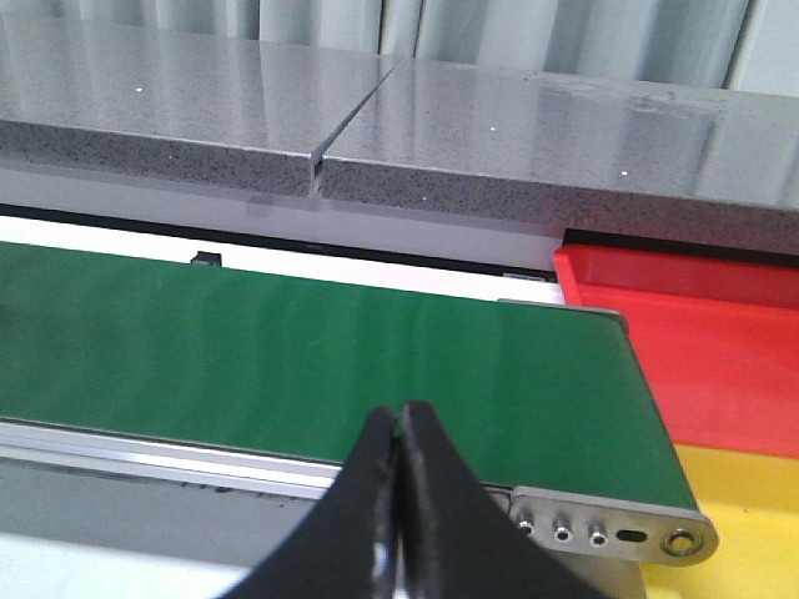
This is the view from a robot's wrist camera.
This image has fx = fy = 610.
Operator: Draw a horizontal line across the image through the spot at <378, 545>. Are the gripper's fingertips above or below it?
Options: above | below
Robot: above
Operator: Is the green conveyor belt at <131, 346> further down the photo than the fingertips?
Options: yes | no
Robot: no
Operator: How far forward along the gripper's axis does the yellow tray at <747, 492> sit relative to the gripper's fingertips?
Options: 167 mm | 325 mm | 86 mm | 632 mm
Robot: 167 mm
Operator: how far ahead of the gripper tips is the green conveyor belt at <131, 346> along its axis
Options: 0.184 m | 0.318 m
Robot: 0.184 m
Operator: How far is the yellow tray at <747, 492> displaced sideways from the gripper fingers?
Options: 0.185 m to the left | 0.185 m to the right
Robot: 0.185 m to the right
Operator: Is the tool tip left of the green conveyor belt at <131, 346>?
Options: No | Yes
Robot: No
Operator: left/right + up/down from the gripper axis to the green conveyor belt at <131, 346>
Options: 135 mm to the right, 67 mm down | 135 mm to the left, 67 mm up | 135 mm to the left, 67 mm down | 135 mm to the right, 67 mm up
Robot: 135 mm to the left, 67 mm down
